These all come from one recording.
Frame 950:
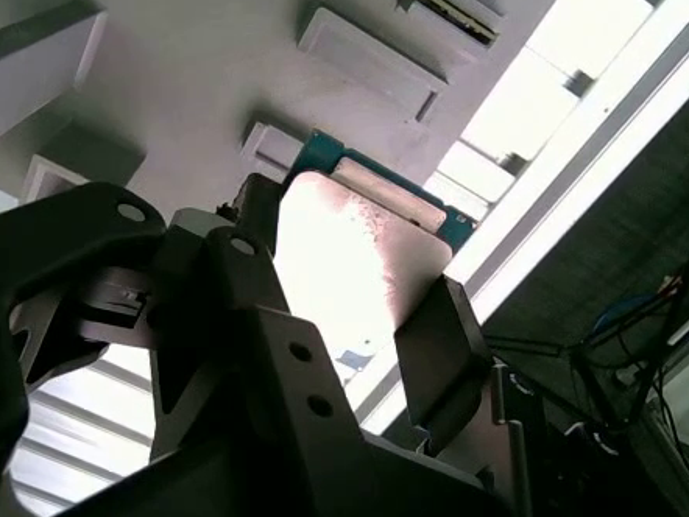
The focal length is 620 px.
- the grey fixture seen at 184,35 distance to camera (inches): 9
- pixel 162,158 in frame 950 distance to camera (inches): 10
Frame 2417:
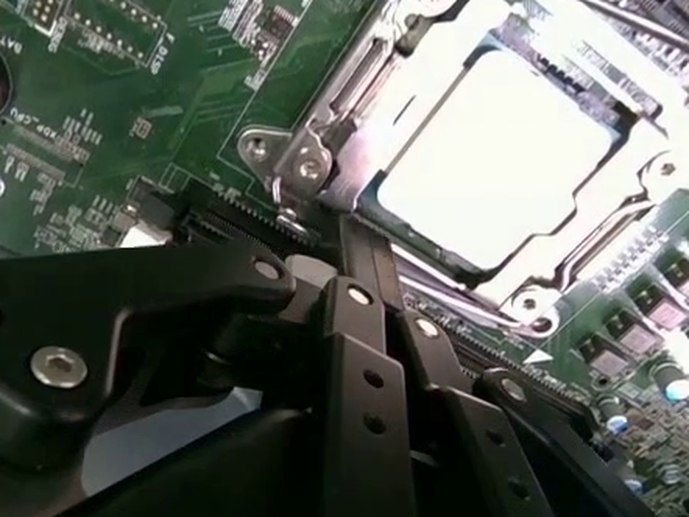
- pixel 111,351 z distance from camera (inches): 3
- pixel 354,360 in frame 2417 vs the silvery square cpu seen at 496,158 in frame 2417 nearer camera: pixel 354,360 in frame 2417
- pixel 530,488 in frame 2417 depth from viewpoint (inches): 3
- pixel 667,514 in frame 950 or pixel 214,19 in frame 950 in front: pixel 667,514 in frame 950
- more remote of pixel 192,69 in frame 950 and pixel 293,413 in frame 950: pixel 192,69 in frame 950
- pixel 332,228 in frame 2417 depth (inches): 6
